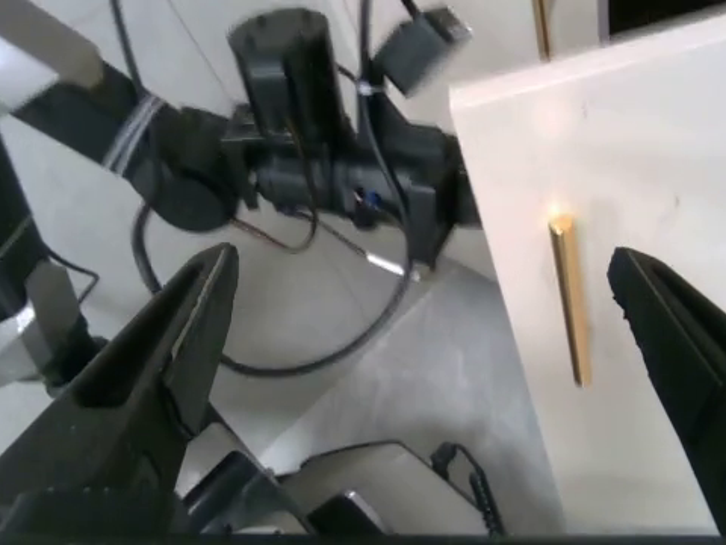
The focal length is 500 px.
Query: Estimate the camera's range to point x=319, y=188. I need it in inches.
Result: approx. 13.0 in
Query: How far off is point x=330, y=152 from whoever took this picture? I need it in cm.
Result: approx. 31.8 cm
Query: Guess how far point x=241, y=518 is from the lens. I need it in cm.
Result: approx. 54.9 cm
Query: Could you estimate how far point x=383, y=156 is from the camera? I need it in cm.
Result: approx. 30.1 cm
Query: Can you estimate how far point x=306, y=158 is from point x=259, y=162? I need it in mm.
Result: approx. 37 mm
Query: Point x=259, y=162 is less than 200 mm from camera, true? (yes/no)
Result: no
